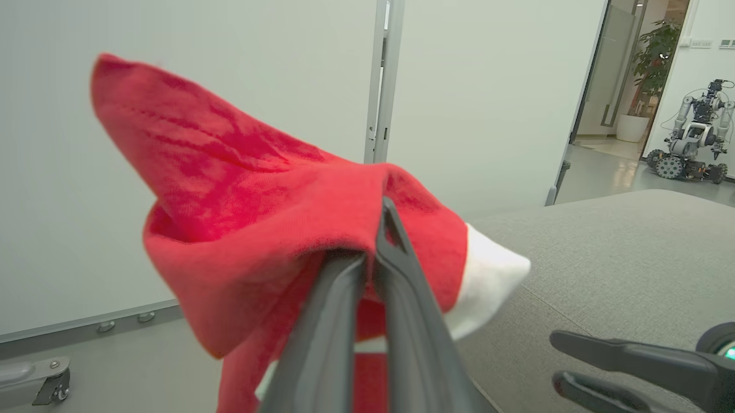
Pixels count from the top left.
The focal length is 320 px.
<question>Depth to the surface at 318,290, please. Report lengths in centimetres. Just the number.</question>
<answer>7.1</answer>
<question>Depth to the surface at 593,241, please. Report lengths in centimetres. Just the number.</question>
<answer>63.7</answer>
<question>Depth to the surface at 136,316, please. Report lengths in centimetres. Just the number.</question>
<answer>80.3</answer>
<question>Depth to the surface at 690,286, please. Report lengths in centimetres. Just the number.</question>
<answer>51.2</answer>
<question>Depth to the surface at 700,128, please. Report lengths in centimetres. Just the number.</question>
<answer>281.8</answer>
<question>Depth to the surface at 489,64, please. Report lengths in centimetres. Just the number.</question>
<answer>101.1</answer>
